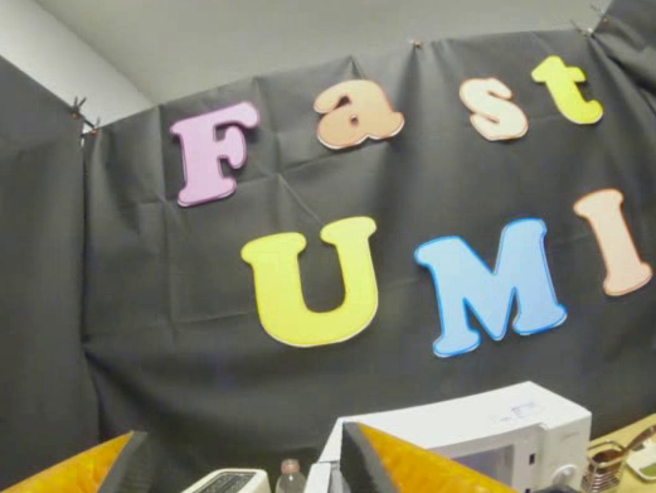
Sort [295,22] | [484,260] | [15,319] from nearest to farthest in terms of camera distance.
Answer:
1. [15,319]
2. [484,260]
3. [295,22]

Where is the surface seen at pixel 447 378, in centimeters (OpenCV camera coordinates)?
(30.6, 35.7, 90.9)

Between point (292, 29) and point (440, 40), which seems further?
point (292, 29)

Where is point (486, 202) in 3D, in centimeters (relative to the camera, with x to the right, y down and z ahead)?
(43.5, -13.2, 102.9)

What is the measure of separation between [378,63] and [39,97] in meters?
1.19

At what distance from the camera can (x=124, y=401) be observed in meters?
0.92

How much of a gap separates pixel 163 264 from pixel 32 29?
2.07m

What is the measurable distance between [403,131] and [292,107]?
373 mm

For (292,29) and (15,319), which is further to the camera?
(292,29)

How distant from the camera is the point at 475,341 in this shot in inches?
36.64

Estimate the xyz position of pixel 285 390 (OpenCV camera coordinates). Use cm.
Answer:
(-9.2, 39.8, 92.4)

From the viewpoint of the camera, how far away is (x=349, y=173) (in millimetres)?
1114

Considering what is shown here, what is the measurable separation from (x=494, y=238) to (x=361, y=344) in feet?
1.50

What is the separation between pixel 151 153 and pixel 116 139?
194 mm

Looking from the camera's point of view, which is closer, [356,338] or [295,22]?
[356,338]

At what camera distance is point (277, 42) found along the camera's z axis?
2.54 m

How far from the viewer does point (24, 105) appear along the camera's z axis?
955mm

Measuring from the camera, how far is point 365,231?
3.404ft

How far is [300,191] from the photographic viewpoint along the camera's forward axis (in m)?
1.12

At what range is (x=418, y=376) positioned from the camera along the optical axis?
0.92 meters

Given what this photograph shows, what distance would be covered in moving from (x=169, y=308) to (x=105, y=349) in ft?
0.77

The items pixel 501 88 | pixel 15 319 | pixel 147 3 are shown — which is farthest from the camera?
pixel 147 3

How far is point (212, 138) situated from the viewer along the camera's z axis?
4.023ft
